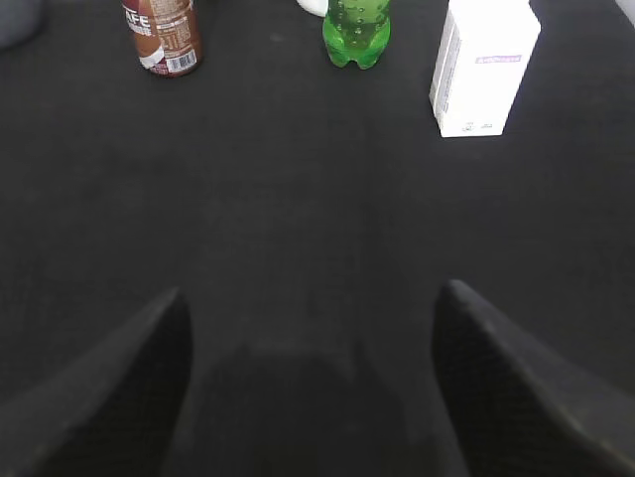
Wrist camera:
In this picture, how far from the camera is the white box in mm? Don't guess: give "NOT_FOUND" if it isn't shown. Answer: 332 mm.
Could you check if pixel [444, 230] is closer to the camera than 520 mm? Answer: Yes.
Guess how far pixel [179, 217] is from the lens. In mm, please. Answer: 334 mm.
